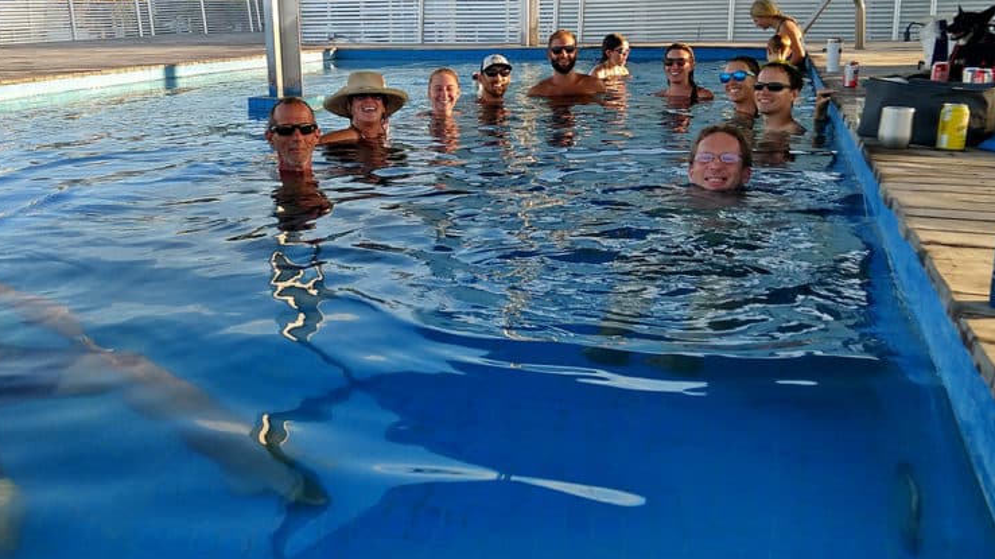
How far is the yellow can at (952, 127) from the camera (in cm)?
448.8
